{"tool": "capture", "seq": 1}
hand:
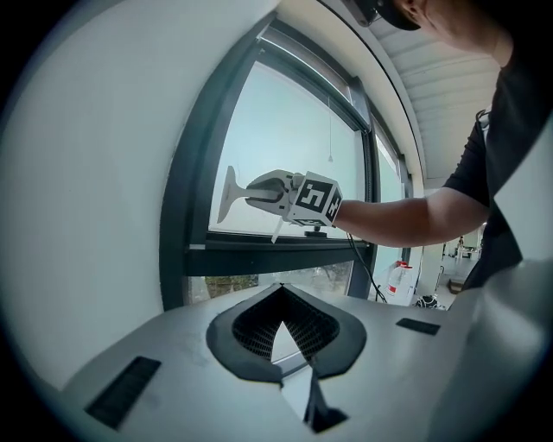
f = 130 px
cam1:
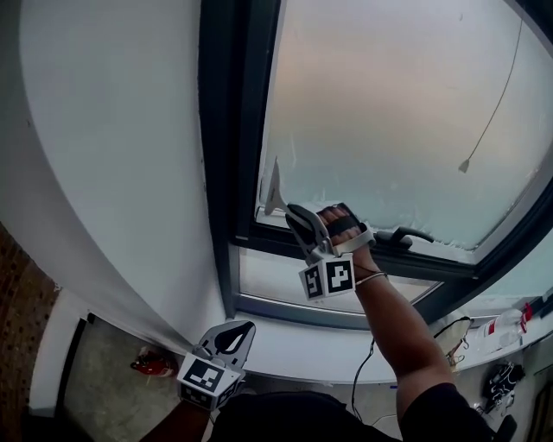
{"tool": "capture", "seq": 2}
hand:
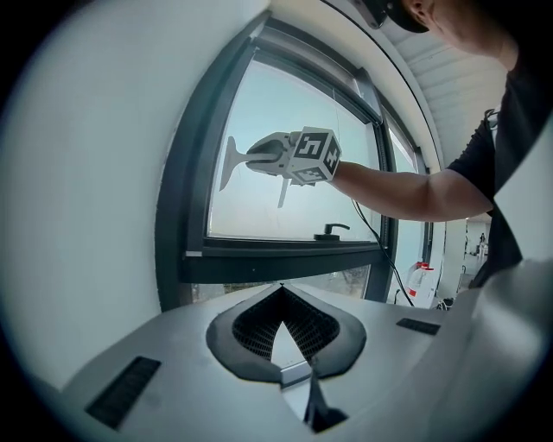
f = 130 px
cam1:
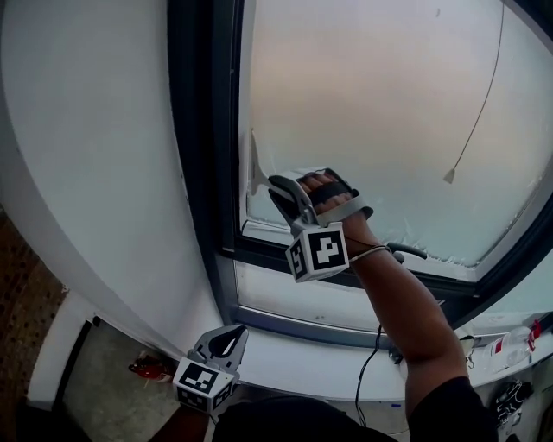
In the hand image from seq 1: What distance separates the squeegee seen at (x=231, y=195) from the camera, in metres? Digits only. 0.310
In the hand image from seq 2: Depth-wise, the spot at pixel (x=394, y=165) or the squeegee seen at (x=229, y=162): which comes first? squeegee seen at (x=229, y=162)
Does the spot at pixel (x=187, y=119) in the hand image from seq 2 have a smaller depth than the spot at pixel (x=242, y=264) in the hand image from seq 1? yep
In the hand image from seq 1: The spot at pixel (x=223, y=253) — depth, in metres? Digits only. 0.294
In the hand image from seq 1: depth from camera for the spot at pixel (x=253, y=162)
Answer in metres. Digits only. 0.402
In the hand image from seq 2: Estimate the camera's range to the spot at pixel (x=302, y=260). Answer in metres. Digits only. 0.369
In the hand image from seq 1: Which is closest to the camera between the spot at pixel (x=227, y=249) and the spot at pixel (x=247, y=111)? spot at pixel (x=227, y=249)
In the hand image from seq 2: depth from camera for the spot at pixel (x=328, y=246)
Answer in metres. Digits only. 0.420
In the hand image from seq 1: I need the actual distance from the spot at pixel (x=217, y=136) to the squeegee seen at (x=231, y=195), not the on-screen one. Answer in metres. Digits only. 0.146
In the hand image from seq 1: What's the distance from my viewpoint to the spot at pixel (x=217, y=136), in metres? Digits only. 0.258
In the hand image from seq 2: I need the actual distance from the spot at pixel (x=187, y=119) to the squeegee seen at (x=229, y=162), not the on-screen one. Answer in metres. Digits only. 0.139
